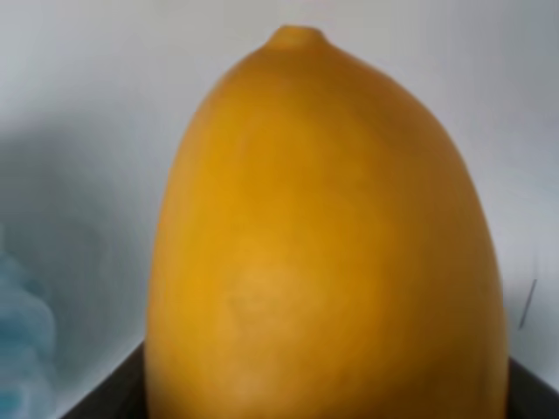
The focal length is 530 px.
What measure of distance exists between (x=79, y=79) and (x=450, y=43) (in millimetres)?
170

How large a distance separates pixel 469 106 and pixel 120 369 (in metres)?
0.209

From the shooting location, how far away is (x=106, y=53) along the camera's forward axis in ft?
0.785

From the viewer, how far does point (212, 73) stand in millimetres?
244

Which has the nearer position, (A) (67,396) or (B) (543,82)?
(A) (67,396)

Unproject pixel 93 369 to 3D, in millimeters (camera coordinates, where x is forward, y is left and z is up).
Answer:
(98, 35, -29)

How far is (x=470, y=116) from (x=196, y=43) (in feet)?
0.438

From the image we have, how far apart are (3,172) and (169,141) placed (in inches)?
3.06

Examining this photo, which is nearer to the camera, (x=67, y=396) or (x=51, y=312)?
(x=67, y=396)

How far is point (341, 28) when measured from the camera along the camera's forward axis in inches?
9.47

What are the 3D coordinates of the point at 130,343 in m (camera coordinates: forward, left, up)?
(0.111, 0.032, -0.027)

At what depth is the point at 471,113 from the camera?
10.09 inches

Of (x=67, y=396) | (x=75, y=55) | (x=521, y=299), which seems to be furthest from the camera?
(x=521, y=299)

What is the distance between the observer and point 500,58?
249 millimetres

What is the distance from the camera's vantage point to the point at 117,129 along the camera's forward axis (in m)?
0.250

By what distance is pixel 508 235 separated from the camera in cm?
27.5

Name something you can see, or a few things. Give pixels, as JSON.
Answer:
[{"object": "lemon", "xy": [324, 243]}]

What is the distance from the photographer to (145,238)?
0.869 feet
